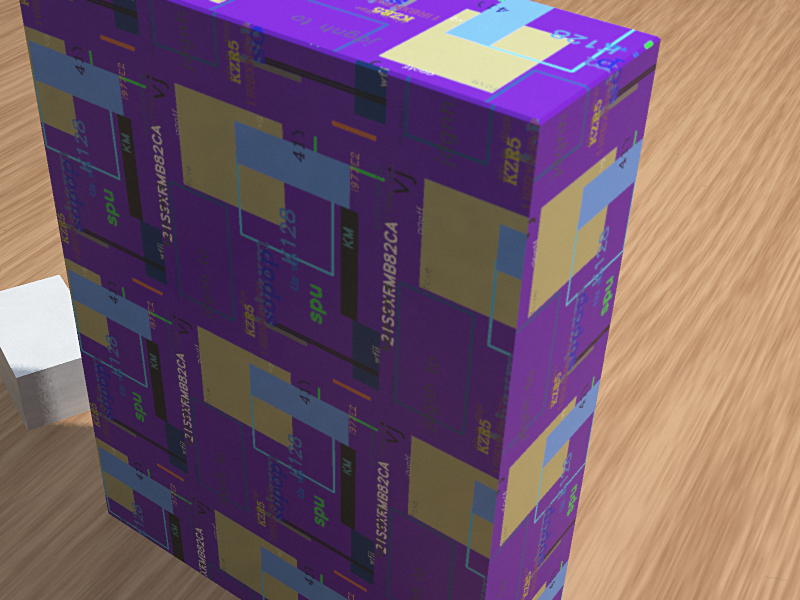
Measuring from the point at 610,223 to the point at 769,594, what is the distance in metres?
0.197

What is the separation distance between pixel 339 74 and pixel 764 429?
30.6cm

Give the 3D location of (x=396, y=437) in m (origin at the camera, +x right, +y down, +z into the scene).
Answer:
(-0.001, 0.037, 0.303)

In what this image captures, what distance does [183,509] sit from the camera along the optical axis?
0.394m

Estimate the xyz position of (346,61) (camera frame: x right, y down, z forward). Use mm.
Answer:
(-12, -53, 250)

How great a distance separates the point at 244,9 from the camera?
27.1 centimetres

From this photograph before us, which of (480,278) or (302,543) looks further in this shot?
(302,543)

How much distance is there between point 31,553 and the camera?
0.415 m

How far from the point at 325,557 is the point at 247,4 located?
0.569 ft

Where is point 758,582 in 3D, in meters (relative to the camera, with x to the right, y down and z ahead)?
(0.133, 0.105, 0.415)

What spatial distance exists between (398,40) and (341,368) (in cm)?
9.2

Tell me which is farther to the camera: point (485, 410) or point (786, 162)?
point (786, 162)

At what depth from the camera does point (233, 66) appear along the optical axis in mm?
273

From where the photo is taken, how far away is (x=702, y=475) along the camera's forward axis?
460 mm

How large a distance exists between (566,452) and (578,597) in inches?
4.09

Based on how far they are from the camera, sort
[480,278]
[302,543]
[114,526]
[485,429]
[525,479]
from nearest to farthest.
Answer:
[480,278]
[485,429]
[525,479]
[302,543]
[114,526]

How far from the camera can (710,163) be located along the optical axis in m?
0.676

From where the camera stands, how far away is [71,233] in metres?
0.353

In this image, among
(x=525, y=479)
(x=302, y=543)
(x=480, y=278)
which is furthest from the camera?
(x=302, y=543)

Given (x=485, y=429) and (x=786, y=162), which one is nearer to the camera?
(x=485, y=429)

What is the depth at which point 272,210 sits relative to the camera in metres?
0.290

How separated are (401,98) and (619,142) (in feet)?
0.188

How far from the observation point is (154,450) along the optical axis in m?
0.386
